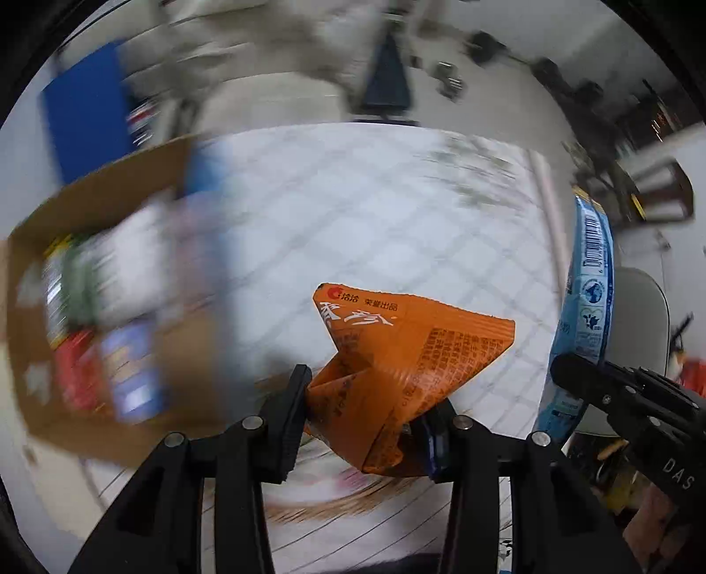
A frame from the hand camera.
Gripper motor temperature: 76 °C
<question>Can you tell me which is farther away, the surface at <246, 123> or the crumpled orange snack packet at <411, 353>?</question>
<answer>The surface at <246, 123> is deeper.</answer>
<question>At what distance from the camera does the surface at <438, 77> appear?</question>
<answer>It's 1113mm away.</answer>
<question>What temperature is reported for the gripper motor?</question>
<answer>The reported gripper motor temperature is 76 °C.</answer>
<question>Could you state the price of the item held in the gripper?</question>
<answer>The price of that item cannot be determined from the photo.</answer>
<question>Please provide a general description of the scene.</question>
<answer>A gripper holds a crumpled orange packet above a table with a pale, patterned covering. A cardboard box containing assorted packaged items stands on the left, and a second gripper on the right holds a blue packet. Chairs and other furnishings are visible in the background.</answer>
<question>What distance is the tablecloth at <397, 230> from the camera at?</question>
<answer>The camera is 285mm from the tablecloth at <397, 230>.</answer>
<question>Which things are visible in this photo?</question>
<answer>The photo shows an orange packet, a blue packet, a cardboard box of packaged items, a covered table, chairs and black grippers.</answer>
